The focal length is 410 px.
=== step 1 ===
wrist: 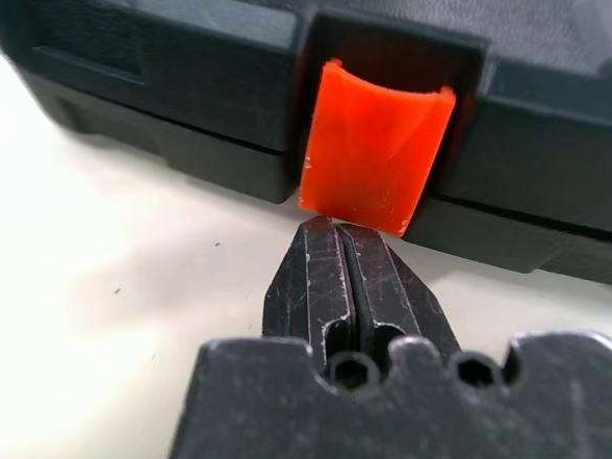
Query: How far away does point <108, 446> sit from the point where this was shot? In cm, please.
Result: 8.7 centimetres
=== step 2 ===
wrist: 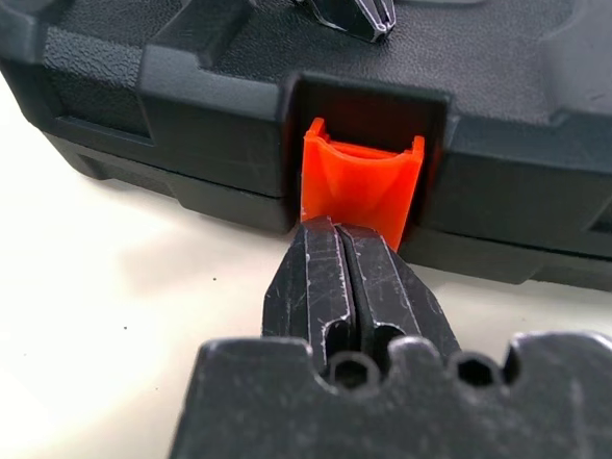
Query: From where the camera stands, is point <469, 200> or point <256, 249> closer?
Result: Point <469, 200>
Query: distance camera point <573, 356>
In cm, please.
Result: 4.0 centimetres
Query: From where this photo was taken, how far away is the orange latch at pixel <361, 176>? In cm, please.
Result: 9.4 centimetres
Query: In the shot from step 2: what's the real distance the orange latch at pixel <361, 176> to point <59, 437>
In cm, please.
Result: 10.1 centimetres
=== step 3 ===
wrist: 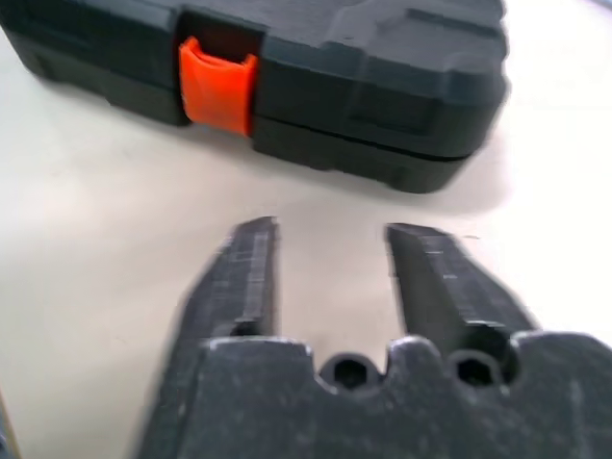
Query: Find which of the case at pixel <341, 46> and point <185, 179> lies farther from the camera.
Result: Point <185, 179>
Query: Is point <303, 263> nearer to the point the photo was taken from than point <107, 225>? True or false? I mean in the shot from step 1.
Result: True
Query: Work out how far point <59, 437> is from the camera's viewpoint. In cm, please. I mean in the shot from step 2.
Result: 10.5 centimetres
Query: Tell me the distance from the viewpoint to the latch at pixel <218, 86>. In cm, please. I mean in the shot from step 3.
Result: 16.3 centimetres
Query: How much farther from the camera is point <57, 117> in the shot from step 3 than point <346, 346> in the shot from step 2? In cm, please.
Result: 13.0 centimetres
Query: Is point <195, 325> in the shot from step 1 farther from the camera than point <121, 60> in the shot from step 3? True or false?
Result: False
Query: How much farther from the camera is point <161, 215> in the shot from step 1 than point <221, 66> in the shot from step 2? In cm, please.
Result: 2.3 centimetres
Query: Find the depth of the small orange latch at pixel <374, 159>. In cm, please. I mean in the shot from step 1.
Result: 8.9 centimetres
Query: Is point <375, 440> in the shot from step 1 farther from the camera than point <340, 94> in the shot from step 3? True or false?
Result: False
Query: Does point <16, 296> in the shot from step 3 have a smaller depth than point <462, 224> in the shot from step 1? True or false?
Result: False
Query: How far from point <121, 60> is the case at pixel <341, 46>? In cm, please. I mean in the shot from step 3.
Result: 9.4 centimetres
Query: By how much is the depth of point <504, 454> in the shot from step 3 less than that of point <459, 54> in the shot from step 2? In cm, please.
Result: 5.5 centimetres
